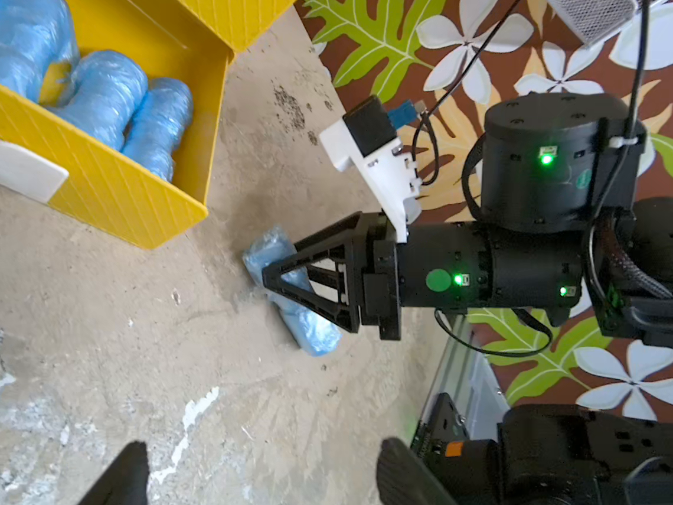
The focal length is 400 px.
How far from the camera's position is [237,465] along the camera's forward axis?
0.858ft

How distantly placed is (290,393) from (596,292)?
214mm

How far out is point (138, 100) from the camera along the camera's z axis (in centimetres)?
24.3

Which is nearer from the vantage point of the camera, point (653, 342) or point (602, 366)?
point (653, 342)

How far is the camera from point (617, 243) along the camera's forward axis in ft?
0.807

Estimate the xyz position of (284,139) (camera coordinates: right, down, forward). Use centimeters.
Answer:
(-6.3, -12.0, 44.4)

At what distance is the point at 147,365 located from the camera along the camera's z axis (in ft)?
0.749

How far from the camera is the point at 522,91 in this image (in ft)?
1.940

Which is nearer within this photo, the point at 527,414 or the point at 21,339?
the point at 21,339

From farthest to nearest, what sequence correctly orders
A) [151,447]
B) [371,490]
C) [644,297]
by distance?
[371,490]
[644,297]
[151,447]

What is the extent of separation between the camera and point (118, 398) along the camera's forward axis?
0.208 metres

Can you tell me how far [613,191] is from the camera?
0.239 metres

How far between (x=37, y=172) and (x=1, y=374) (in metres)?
0.092

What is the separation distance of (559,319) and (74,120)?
321 millimetres

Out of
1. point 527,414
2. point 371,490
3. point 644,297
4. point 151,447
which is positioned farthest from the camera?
point 527,414

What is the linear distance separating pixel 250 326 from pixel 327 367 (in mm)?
98

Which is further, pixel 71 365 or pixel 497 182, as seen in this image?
pixel 497 182

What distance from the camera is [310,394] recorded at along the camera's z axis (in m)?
0.343

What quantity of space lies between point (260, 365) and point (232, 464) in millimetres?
69

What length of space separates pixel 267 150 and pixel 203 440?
0.878 ft

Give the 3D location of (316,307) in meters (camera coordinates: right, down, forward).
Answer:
(-0.018, 0.038, 0.295)

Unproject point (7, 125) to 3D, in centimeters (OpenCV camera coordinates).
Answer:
(-14.9, -5.4, 15.5)

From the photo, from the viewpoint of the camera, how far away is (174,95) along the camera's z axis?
263mm
